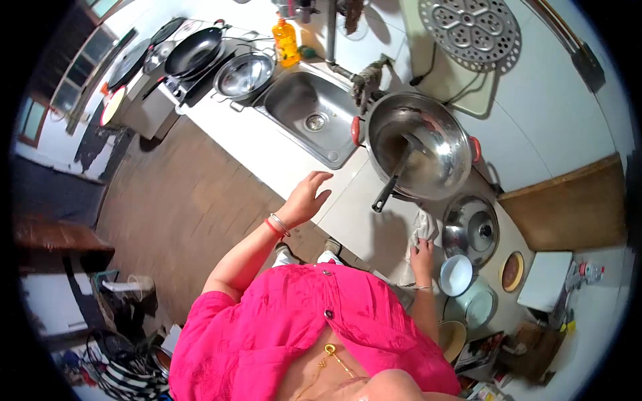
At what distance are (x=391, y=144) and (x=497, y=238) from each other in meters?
0.639

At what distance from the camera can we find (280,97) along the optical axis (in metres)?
0.814

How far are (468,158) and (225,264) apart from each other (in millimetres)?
687

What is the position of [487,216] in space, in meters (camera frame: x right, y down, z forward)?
(0.632, 0.056, 0.628)

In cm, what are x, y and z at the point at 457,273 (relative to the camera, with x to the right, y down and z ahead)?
(47.7, 26.4, 61.0)

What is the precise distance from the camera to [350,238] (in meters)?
0.666

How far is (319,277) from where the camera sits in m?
0.312

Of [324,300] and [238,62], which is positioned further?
[238,62]

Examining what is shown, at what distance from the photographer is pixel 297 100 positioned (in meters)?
0.846

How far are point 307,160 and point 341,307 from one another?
1.884 feet

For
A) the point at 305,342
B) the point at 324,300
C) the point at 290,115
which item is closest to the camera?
the point at 305,342

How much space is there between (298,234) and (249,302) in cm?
116.2

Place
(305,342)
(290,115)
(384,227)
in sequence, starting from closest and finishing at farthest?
(305,342), (384,227), (290,115)

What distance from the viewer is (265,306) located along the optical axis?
0.792 feet

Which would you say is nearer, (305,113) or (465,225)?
(465,225)

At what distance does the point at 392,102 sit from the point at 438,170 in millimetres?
277

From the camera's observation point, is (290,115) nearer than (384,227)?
No

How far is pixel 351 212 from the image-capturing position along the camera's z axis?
2.239 ft

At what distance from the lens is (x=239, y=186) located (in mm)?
1402

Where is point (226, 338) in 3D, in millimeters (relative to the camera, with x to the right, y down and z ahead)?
(-120, 163, 183)

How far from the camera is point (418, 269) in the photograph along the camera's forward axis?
0.539m

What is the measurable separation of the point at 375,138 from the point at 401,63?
0.298 metres

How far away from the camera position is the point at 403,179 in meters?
0.625
